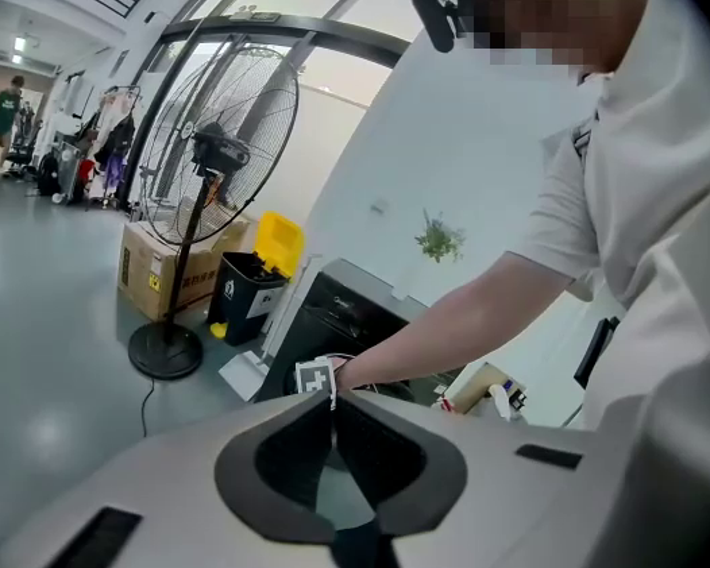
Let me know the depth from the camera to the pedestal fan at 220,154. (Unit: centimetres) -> 57.1 cm
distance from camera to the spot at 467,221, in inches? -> 47.6 in
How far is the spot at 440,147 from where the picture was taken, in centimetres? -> 113.9 cm
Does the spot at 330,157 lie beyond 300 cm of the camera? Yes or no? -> no
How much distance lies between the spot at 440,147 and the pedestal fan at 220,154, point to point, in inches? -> 48.4 in
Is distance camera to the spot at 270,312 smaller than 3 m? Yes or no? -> yes
